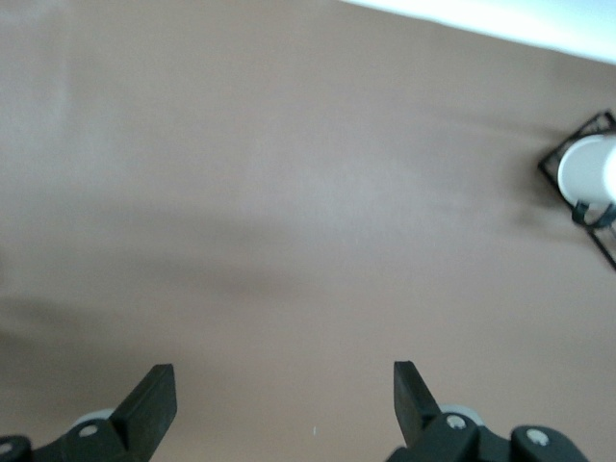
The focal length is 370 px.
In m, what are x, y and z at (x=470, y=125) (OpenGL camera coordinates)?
(0.240, 0.161, -0.556)

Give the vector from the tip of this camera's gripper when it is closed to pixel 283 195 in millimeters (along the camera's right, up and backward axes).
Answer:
(-30, 115, -395)

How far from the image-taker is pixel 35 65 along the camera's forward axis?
53.1cm

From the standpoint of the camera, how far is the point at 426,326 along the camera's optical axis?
583 millimetres

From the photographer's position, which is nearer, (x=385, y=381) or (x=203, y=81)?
(x=203, y=81)

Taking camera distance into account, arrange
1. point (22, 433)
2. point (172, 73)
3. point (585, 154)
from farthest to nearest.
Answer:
point (22, 433), point (172, 73), point (585, 154)

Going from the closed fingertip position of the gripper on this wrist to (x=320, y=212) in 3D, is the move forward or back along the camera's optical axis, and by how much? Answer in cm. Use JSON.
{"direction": "forward", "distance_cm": 39.9}

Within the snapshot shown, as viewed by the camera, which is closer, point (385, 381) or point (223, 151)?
point (223, 151)

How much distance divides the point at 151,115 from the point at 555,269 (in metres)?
0.660

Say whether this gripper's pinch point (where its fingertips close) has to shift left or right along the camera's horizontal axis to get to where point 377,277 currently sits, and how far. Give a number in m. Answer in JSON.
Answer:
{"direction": "right", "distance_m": 0.114}

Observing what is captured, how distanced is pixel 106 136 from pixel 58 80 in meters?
0.102

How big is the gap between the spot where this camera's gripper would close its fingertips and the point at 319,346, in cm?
43.4

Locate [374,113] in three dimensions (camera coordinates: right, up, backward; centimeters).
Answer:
(9.6, 17.7, -55.2)

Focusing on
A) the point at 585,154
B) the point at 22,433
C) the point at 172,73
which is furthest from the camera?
the point at 22,433

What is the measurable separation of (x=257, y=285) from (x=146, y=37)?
39.7 cm

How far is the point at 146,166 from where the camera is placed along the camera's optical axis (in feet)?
1.804

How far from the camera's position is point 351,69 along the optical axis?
54.5 cm

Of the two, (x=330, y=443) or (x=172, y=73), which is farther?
(x=330, y=443)

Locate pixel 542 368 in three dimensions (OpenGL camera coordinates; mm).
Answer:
(374, -219, -594)

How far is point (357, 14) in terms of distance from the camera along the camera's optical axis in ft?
1.766

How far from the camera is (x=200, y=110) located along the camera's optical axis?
54.5 centimetres

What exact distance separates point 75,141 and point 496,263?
661mm

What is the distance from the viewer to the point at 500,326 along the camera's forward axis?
58.6cm

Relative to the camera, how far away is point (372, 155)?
1.829ft

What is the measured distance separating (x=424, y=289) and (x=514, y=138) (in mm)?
266

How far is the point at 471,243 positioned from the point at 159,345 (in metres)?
0.507

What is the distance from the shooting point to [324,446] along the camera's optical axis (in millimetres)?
596
